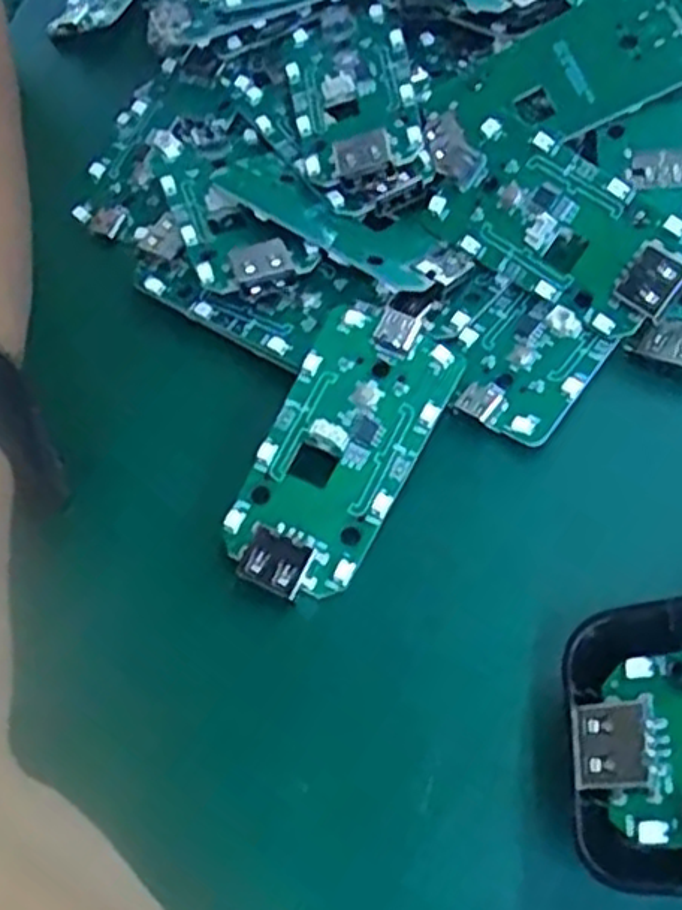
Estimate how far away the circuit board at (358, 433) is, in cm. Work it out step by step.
Endpoints: (413, 315), (266, 590)
Physical span: about 6.5 cm
Span in the image = sqrt((413 - 266)^2 + (590 - 315)^2) = 312 px
Focal length: about 910 px
Depth = focal length * physical span / span in the image = 910 * 6.5 / 312 = 19.0 cm
